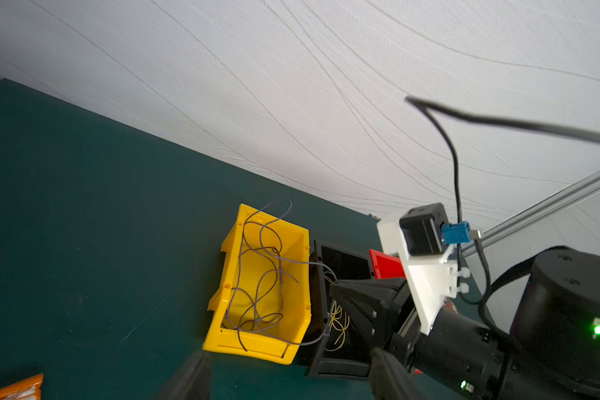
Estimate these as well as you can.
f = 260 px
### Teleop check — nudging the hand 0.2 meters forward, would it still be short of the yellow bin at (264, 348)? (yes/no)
No

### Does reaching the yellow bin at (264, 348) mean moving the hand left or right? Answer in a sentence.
Horizontally, the yellow bin at (264, 348) is offset from the gripper to the left.

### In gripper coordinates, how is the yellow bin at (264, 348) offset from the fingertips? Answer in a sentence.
Using the gripper's own axes, the move from the fingertips to the yellow bin at (264, 348) is 0.033 meters left, 0.202 meters down and 0.168 meters forward.

